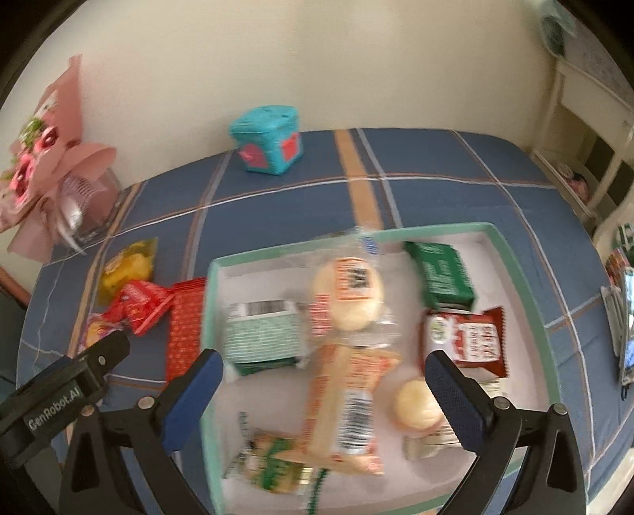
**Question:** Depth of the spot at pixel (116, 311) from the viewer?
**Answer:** 18.9cm

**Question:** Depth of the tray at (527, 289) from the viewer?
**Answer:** 17.1cm

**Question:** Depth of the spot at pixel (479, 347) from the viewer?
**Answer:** 15.5cm

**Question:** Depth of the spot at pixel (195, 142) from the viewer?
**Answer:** 36.3cm

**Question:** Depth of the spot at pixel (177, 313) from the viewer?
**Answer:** 21.4cm

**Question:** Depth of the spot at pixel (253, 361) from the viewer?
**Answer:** 16.8cm

